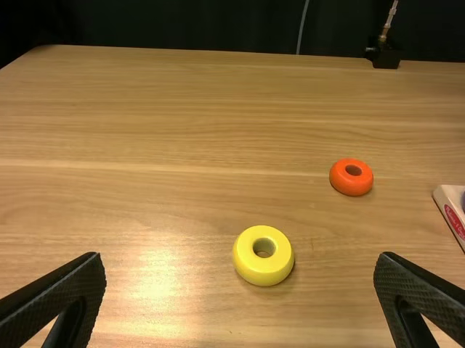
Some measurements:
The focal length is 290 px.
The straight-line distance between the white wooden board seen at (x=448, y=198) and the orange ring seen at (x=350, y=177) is 9.2 cm.
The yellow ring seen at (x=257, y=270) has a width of 4.6 cm.
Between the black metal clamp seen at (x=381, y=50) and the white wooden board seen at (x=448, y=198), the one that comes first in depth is the white wooden board.
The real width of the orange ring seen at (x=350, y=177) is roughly 4.1 cm.
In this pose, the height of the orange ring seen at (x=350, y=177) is 2.0 cm.
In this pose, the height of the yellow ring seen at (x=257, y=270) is 2.1 cm.
